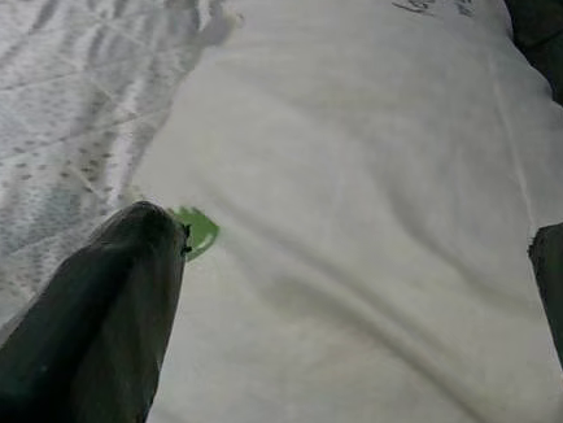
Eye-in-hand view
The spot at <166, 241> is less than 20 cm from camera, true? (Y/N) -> Y
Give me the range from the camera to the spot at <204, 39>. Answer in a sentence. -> The camera is 46.6 cm from the spot at <204, 39>.
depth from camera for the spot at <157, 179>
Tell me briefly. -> 30.1 cm or so.
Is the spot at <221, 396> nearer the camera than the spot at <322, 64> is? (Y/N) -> Y
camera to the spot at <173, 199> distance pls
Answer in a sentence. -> I'd say 27.5 cm.
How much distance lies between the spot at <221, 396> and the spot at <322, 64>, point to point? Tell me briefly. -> Roughly 20.0 cm.
